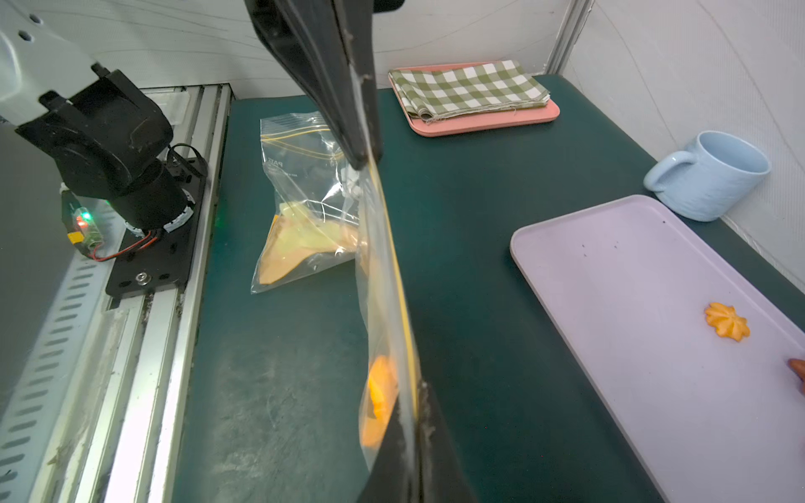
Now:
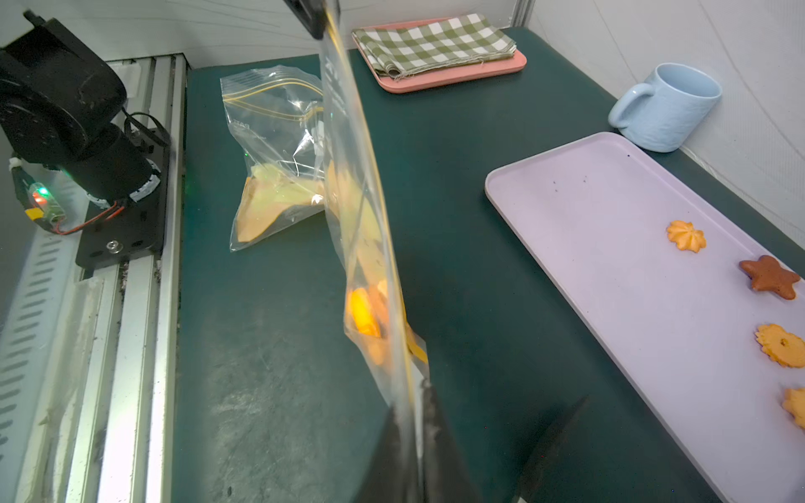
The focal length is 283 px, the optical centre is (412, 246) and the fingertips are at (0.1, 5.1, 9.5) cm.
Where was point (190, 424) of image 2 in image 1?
[191, 482]
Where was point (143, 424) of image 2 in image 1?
[145, 475]
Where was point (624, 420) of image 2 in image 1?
out of view
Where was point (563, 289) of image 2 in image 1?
[587, 369]
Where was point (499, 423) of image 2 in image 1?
out of view
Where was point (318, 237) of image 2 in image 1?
[339, 285]
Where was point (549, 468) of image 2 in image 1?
out of view
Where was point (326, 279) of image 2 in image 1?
[341, 332]
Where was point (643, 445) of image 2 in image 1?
out of view
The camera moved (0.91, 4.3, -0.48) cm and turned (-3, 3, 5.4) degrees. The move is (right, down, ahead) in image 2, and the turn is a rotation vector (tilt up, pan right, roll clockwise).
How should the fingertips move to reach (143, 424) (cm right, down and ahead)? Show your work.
Match in image 1: (145, 475)
Lens distortion: small
Without the rotation = (145, 475) rotated by (3, -3, -5.4) degrees = (151, 486)
Disparity in y = 486 − 424 = 62 px
Pixels from centre = 486 − 246 = 240 px
Depth = (focal length × move down − pixels from centre × move ahead) / disparity = (283 × 4.3 − 240 × (-0.48)) / 62 = (1216.9 − (-115.2)) / 62 = 1332.1 / 62 = 21.5 cm
Right of the camera ≈ -20.5 cm
Down from the camera ≈ 12.7 cm
Offset = (right, down, depth) − fingertips = (-20.5, 12.7, 21.5) − (0.1, 5.1, 9.5) = (-20.6, 7.6, 12.0) cm
Between the fingers? no
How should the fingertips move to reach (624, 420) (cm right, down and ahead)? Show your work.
Match in image 1: out of view, so can't triangulate
Depth by eye ≈ 25.0 cm
Right of the camera ≈ 18.8 cm
Down from the camera ≈ 14.4 cm
Offset = (right, down, depth) − fingertips = (18.8, 14.4, 25.0) − (0.1, 5.1, 9.5) = (18.7, 9.3, 15.5) cm
Between the fingers? no
